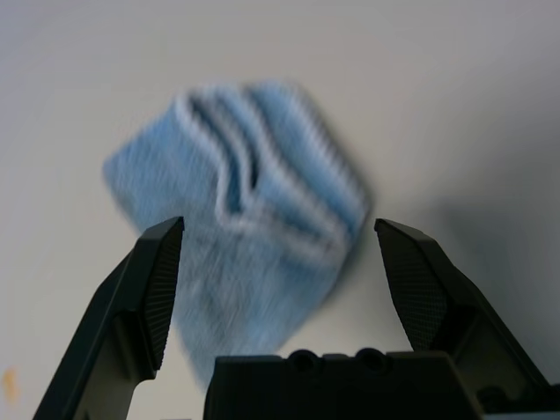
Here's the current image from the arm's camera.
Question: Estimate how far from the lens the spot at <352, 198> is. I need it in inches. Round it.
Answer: It's about 9 inches away.

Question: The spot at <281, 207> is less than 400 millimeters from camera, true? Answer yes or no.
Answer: yes

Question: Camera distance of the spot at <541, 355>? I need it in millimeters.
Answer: Depth: 183 millimeters.

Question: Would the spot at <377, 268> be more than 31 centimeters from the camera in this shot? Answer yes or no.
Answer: no

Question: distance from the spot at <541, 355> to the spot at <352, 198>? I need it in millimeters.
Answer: 130 millimeters

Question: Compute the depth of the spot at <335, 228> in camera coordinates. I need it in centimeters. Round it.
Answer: It's roughly 22 centimeters from the lens.

